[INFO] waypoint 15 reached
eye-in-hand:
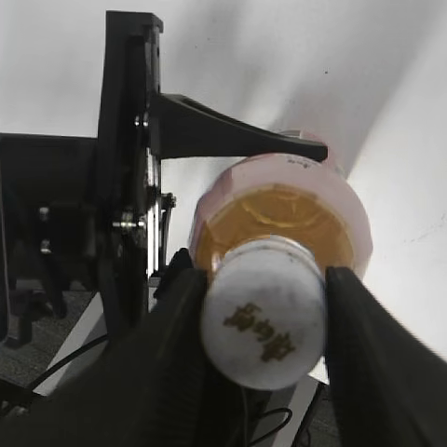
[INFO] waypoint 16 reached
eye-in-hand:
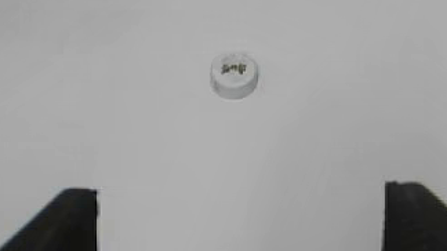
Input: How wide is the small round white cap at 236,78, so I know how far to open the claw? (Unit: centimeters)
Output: Around 3.0 cm
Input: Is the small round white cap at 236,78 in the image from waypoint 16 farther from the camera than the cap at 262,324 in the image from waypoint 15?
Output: Yes
